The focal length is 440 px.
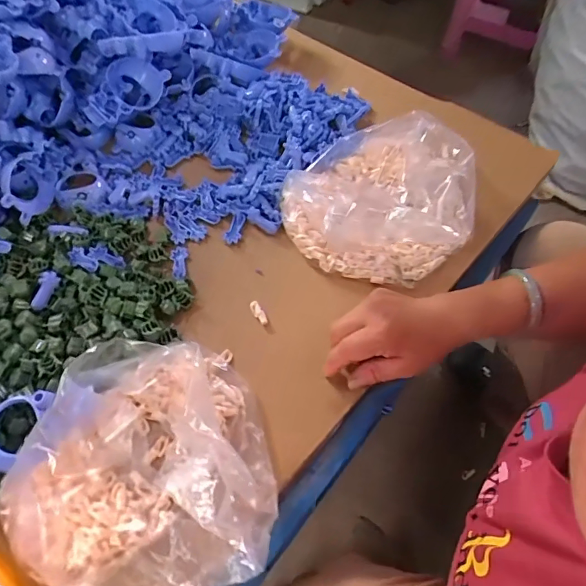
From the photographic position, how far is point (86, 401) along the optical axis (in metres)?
0.373

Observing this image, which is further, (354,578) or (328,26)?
(328,26)

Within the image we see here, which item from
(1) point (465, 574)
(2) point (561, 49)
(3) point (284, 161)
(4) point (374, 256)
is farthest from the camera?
(2) point (561, 49)

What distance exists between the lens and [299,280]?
0.464 metres

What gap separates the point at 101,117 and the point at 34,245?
16.4 centimetres

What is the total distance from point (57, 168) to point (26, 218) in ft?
0.246

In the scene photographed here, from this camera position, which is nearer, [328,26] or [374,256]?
[374,256]

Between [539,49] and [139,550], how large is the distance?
1.146 meters

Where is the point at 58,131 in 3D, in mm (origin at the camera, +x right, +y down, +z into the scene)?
(-293, -201, 550)

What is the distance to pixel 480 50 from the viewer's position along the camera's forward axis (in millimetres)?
1074

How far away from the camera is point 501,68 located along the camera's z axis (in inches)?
44.67

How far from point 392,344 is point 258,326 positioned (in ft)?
0.453

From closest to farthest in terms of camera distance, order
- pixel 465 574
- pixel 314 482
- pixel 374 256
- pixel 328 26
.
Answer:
pixel 465 574 → pixel 314 482 → pixel 374 256 → pixel 328 26

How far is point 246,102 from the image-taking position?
523 millimetres

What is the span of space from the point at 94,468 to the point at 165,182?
1.047ft

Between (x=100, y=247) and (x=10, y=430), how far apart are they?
0.193 m

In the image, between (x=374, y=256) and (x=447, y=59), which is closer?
(x=374, y=256)

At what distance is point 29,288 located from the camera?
43.3cm

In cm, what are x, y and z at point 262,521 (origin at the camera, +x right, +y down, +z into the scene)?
(-2.2, 16.6, 32.0)

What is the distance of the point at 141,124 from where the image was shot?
1.832 feet

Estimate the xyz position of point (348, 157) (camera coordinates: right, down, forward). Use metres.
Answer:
(0.064, -0.155, 0.505)

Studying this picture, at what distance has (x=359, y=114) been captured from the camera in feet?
1.800

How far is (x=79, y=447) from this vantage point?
0.363m
